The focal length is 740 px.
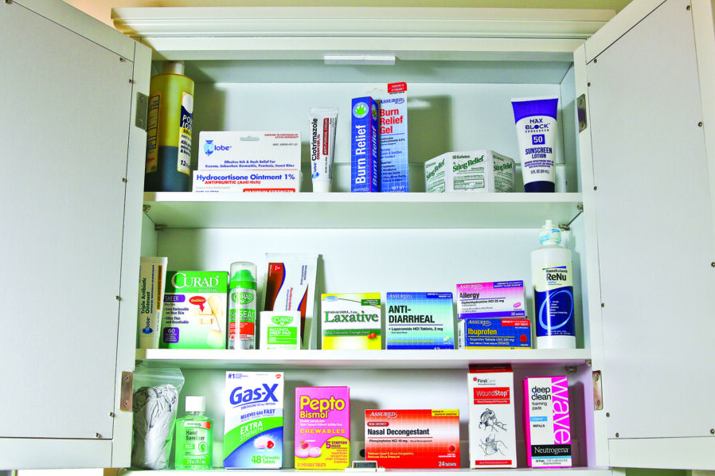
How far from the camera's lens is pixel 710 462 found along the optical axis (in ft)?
3.39

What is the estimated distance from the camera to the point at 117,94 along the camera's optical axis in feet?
4.46

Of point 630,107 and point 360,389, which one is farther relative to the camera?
point 360,389

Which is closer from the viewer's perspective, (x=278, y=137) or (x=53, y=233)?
(x=53, y=233)

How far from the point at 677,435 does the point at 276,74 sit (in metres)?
1.04

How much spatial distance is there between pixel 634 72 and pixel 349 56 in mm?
545

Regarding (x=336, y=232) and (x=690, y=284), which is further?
(x=336, y=232)

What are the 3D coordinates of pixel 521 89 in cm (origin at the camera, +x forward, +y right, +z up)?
(165, 36, 33)

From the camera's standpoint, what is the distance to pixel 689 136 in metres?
1.10

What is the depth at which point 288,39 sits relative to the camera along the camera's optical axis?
1467 mm

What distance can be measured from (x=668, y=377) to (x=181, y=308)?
85 centimetres

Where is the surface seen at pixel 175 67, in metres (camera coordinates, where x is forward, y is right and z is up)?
(1.51, -0.37, 0.35)

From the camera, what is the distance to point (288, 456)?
4.90ft

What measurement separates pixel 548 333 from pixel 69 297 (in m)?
0.85

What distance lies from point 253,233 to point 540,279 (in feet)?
1.98

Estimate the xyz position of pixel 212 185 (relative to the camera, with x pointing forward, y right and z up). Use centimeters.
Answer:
(144, -28, 10)

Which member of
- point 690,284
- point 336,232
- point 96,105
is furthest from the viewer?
point 336,232

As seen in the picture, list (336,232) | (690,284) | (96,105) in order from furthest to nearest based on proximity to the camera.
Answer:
1. (336,232)
2. (96,105)
3. (690,284)

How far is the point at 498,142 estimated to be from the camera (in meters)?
1.63

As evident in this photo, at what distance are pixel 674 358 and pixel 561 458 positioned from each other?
0.35 metres

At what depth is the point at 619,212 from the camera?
4.23ft

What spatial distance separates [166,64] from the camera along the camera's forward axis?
152 centimetres

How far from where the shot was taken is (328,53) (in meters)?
1.49
